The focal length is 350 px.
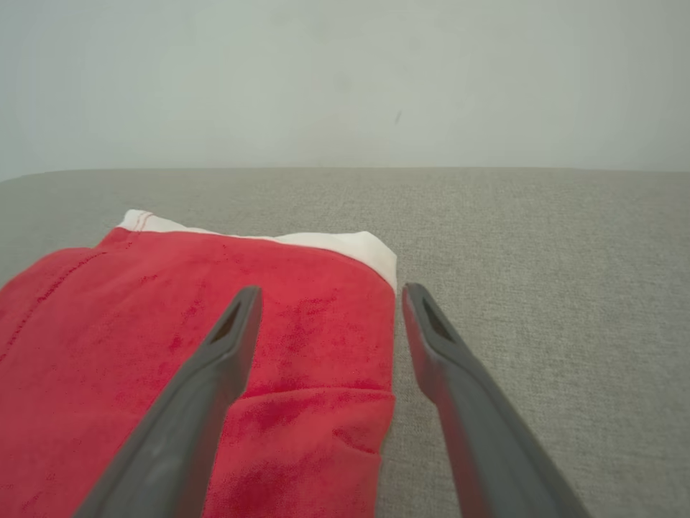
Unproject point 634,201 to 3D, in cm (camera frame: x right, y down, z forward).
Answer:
(21.8, -4.3, 26.2)

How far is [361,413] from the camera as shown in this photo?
0.402 feet

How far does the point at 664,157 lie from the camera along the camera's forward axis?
43.1 centimetres

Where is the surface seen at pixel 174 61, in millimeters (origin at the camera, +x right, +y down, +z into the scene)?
(-241, -278, 508)

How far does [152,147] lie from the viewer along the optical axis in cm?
59.4

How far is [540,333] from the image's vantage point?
0.172 metres

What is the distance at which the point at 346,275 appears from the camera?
159 mm

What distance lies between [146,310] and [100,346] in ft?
0.075

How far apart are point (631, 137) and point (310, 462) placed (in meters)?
0.530

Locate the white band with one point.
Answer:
[344,249]

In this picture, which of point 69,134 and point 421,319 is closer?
point 421,319

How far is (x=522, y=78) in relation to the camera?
42.5 cm

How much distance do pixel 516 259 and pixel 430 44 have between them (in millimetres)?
330

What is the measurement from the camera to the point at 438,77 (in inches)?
17.56

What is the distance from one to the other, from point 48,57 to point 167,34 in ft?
0.735

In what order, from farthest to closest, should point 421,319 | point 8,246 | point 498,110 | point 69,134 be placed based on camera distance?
point 69,134 > point 498,110 > point 8,246 > point 421,319

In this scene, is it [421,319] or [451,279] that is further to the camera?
[451,279]

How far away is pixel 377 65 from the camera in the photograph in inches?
17.88
